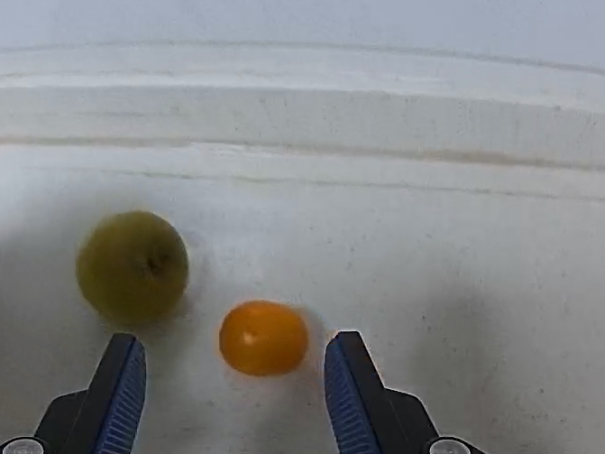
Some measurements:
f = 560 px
<question>If a cursor that belongs on the apple sat on the orange located at (262,338) instead, which way would it be off, right or left?</question>
<answer>Right.</answer>
<question>Approaching the apple to sweep it apart from the orange located at (262,338): come at it from the left or right, in camera terms?</question>
<answer>Right.</answer>
